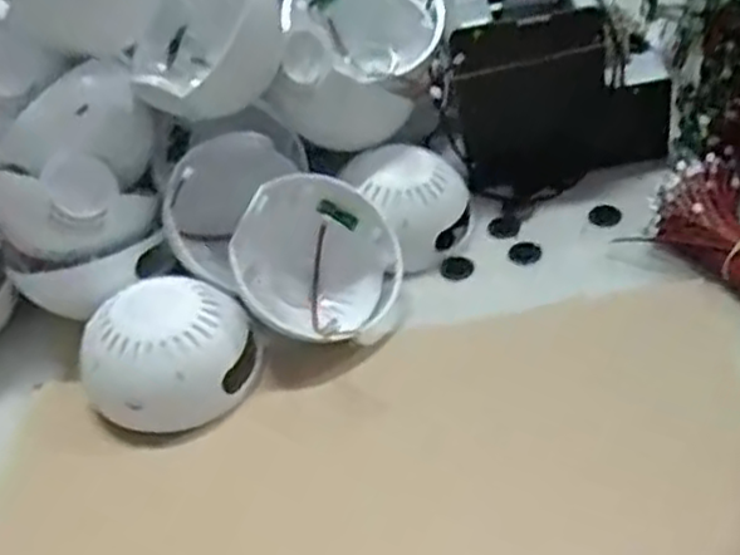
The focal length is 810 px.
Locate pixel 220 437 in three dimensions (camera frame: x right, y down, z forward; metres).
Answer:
(-0.094, 0.105, 0.538)

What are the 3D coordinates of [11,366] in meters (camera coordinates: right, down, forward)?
(-0.249, 0.067, 0.627)

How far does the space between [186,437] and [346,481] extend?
0.107 m

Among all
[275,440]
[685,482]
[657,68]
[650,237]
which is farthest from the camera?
[657,68]

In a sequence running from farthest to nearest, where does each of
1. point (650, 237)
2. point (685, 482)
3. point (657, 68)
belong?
point (657, 68), point (650, 237), point (685, 482)

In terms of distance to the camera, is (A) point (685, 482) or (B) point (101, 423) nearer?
(A) point (685, 482)

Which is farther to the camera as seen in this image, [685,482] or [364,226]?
[364,226]

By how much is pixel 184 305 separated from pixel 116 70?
175 mm

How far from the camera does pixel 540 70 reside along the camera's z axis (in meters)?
0.661

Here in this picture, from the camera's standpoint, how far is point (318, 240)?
2.065ft

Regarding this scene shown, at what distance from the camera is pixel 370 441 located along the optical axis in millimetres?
537

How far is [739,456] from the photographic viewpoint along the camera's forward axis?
47.1cm

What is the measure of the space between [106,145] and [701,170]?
42.5 cm

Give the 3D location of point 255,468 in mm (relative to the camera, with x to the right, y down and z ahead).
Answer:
(-71, 122, 521)

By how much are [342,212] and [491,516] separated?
0.254 meters

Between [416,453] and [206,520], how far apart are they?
0.136 metres

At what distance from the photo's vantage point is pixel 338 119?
0.668m

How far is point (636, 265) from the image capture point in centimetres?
61.2

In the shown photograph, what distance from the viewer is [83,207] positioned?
0.592 meters

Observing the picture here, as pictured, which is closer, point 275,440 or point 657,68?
point 275,440

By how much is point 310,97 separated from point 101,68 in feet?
0.458

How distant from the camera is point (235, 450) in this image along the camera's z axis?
1.740 ft

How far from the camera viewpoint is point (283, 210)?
621 mm
